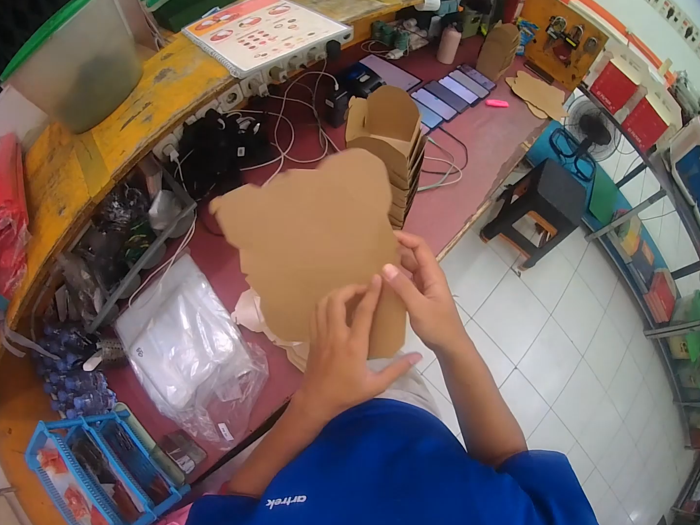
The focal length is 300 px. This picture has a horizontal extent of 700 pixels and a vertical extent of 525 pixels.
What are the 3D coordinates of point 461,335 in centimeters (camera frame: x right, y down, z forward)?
(12.5, 8.1, 31.2)

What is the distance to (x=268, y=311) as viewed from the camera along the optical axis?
42.7cm

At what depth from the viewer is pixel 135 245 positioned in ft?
2.089

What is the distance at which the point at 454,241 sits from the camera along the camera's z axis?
746mm

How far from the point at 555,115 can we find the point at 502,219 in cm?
65.8

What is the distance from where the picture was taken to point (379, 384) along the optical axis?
1.024 feet

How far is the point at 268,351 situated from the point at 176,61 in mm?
664

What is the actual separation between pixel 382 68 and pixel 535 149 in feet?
4.262

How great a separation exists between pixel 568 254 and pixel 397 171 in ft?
5.551

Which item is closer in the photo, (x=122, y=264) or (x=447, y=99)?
(x=122, y=264)

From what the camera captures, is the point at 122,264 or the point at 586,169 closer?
the point at 122,264

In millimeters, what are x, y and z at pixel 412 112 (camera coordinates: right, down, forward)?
(102, -242, 434)

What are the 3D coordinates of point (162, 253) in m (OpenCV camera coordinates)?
(-0.505, -0.029, 0.697)

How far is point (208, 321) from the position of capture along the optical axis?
63.0 centimetres

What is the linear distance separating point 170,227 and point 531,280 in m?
1.694

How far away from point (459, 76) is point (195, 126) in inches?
37.10

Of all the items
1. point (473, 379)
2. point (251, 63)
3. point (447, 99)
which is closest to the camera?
point (473, 379)

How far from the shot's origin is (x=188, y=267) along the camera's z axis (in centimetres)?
68.8

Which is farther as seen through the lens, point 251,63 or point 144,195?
point 144,195

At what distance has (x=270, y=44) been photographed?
40.2 centimetres

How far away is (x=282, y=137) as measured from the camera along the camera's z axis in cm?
81.6

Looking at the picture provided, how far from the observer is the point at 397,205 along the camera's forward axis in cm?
55.0

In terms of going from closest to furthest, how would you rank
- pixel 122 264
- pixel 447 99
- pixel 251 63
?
1. pixel 251 63
2. pixel 122 264
3. pixel 447 99
